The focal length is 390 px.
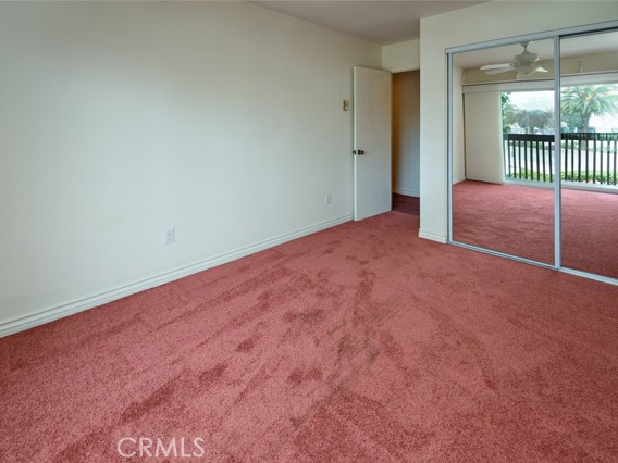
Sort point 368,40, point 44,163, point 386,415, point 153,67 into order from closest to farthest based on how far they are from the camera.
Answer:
point 386,415, point 44,163, point 153,67, point 368,40

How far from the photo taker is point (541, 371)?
1975mm

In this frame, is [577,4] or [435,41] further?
[435,41]

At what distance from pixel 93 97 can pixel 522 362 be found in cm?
308

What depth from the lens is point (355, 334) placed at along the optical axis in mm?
2363

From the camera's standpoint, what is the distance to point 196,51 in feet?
10.4

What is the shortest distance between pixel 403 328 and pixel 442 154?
2350 mm

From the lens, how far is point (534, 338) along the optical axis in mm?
2277

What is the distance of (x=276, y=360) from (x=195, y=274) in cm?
155

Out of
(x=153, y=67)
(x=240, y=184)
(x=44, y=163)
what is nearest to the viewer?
(x=44, y=163)

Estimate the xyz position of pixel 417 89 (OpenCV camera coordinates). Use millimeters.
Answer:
(1755, -2303, 6311)

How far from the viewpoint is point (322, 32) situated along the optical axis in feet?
14.2

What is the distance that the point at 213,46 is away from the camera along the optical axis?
3.28m

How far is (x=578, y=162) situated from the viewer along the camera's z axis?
125 inches

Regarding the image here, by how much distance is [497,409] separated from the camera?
1.71 meters

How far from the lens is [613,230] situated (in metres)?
3.19

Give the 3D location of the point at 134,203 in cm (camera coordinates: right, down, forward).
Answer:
(-132, -21, 293)

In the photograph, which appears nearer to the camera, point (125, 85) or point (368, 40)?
point (125, 85)

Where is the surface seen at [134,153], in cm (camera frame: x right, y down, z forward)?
(-130, -58, 288)

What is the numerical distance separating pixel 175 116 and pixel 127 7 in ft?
2.58

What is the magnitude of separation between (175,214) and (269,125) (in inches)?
52.6

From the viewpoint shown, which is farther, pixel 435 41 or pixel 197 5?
pixel 435 41

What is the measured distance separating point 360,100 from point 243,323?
3.42 metres
